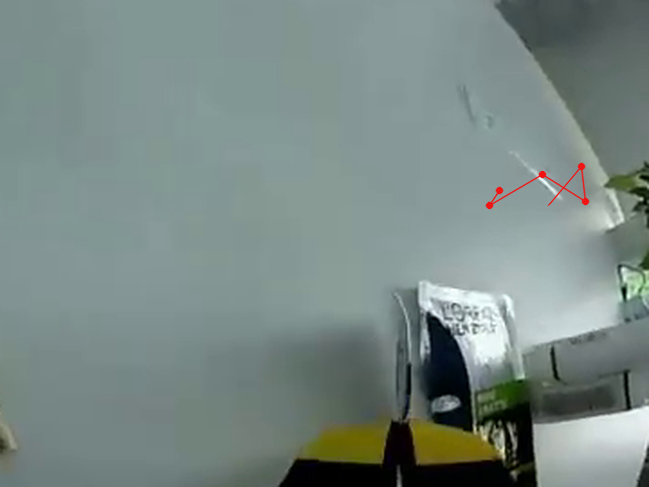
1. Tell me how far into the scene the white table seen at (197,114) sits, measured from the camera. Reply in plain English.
Roughly 13.6 cm from the viewpoint.
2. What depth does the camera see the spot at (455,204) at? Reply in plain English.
Roughly 24.9 cm from the viewpoint.
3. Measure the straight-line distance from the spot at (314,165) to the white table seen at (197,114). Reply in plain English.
They're about 5.9 cm apart.
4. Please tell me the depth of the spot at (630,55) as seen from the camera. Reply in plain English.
Roughly 175.9 cm.
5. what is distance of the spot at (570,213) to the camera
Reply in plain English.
52.7 cm.
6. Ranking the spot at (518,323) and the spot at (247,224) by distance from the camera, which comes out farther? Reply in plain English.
The spot at (518,323) is the more distant one.
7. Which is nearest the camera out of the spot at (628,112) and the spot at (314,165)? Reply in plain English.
The nearer one is the spot at (314,165).
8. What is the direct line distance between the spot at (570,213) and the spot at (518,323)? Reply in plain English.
~38.2 cm
